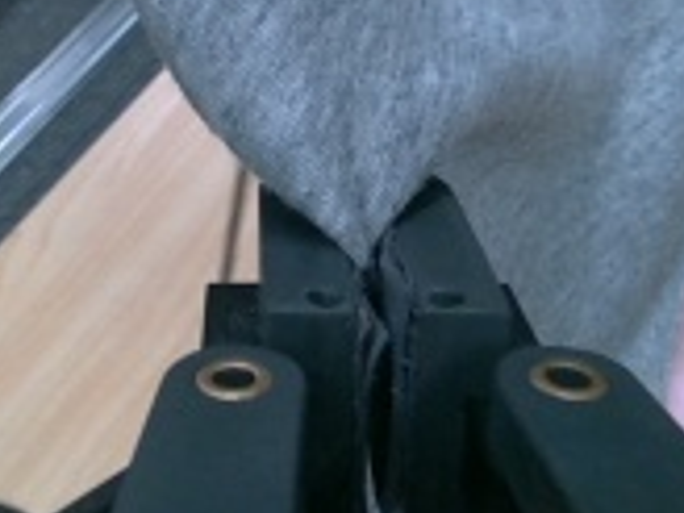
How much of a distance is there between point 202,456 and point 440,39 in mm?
55

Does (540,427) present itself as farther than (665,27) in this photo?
No

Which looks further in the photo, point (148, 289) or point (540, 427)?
point (148, 289)

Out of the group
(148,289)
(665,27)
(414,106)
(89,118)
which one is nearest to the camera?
(414,106)

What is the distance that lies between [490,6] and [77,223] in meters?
0.424

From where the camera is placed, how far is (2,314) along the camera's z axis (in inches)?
18.55

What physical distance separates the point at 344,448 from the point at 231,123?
3.5cm

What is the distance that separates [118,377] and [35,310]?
0.210 ft

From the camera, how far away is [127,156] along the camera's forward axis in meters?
0.512

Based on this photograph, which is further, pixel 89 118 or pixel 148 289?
pixel 89 118

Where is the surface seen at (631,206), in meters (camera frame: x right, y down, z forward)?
(0.051, -0.009, 0.166)

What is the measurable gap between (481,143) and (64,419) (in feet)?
1.213

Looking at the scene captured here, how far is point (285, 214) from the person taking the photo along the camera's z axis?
4.08 inches

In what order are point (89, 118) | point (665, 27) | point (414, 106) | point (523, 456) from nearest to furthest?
point (523, 456) < point (414, 106) < point (665, 27) < point (89, 118)

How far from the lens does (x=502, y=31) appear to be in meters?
0.104

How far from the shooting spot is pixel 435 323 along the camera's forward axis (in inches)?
3.21

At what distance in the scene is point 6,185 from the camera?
1.253 m

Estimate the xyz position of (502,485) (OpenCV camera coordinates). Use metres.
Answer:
(0.013, 0.019, 0.079)

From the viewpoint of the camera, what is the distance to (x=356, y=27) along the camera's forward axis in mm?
93

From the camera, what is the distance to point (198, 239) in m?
0.481

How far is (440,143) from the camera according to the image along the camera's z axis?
10.2 centimetres

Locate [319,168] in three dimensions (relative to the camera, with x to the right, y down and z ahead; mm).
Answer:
(-3, -9, 97)

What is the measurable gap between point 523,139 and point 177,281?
360 millimetres
